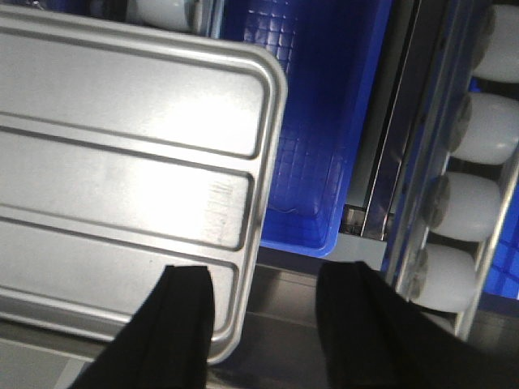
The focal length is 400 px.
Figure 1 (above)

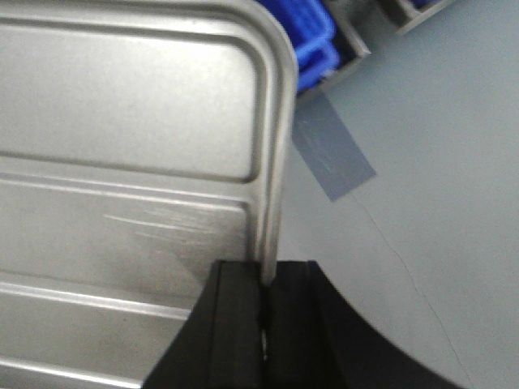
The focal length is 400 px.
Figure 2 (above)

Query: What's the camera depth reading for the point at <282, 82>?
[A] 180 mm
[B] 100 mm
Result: B
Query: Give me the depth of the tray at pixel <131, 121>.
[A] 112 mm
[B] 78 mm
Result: A
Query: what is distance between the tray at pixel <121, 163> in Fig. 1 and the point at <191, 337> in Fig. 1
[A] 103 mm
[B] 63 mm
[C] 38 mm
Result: A
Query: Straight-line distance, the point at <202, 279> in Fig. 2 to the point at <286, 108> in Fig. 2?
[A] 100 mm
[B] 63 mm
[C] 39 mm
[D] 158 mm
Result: B
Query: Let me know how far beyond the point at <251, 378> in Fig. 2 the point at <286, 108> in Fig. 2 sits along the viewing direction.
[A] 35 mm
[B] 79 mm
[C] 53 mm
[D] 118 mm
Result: A
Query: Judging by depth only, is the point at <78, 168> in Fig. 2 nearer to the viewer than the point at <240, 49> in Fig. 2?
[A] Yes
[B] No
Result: B
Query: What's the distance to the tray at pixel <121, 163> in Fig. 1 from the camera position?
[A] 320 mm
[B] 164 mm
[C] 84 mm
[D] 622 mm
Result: B
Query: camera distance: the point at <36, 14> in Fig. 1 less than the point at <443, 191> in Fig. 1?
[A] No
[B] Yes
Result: B
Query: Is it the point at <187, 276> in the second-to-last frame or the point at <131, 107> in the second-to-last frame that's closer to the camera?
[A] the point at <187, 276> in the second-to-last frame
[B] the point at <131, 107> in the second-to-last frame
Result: A
